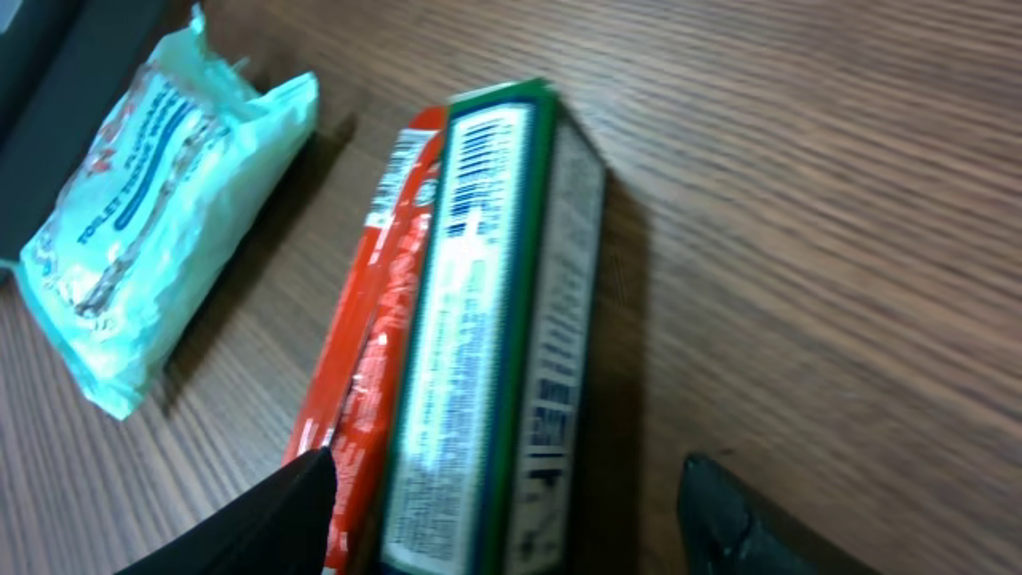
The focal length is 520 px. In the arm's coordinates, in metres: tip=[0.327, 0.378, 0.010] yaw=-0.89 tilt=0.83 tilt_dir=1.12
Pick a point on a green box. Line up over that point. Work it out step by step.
Green box: pixel (495, 366)
Going straight down, the gripper lands at: (504, 476)
Gap right in the picture ≈ 0.005 m
Gap up in the picture ≈ 0.018 m
Picture right, in the arm's axes = (cos(yaw), sin(yaw)) = (cos(-0.89), sin(-0.89)) = (0.629, -0.777)
Picture up, in the arm's axes = (-sin(yaw), cos(yaw)) = (0.777, 0.629)
Move = gap right · picture right + gap up · picture up = 0.005 · (0.629, -0.777) + 0.018 · (0.777, 0.629) = (0.017, 0.007) m
Goal = tip + move = (0.327, 0.378) + (0.017, 0.007) = (0.344, 0.385) m
Distance to move = √(0.017² + 0.007²) = 0.018 m
Lined up already (within 0.02 m)? 0.018 < 0.02, so yes
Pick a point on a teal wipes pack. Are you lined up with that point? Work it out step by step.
Teal wipes pack: pixel (200, 138)
Going straight down, the gripper lands at: (504, 476)
Gap right in the picture ≈ -0.098 m
Gap up in the picture ≈ 0.094 m
Picture right, in the arm's axes = (cos(yaw), sin(yaw)) = (cos(-0.89), sin(-0.89)) = (0.629, -0.777)
Picture up, in the arm's axes = (-sin(yaw), cos(yaw)) = (0.777, 0.629)
Move = gap right · picture right + gap up · picture up = -0.098 · (0.629, -0.777) + 0.094 · (0.777, 0.629) = (0.011, 0.135) m
Goal = tip + move = (0.327, 0.378) + (0.011, 0.135) = (0.338, 0.513) m
Distance to move = √(0.011² + 0.135²) = 0.135 m
Lined up (within 0.02 m)? 0.135 ≥ 0.02, so no
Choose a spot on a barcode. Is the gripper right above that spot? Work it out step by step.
Barcode: pixel (412, 138)
Going straight down, the gripper lands at: (504, 476)
Gap right in the picture ≈ -0.035 m
Gap up in the picture ≈ 0.089 m
Picture right, in the arm's axes = (cos(yaw), sin(yaw)) = (cos(-0.89), sin(-0.89)) = (0.629, -0.777)
Picture up, in the arm's axes = (-sin(yaw), cos(yaw)) = (0.777, 0.629)
Move = gap right · picture right + gap up · picture up = -0.035 · (0.629, -0.777) + 0.089 · (0.777, 0.629) = (0.047, 0.083) m
Goal = tip + move = (0.327, 0.378) + (0.047, 0.083) = (0.374, 0.461) m
Distance to move = √(0.047² + 0.083²) = 0.095 m
Lined up (within 0.02 m)? 0.095 ≥ 0.02, so no
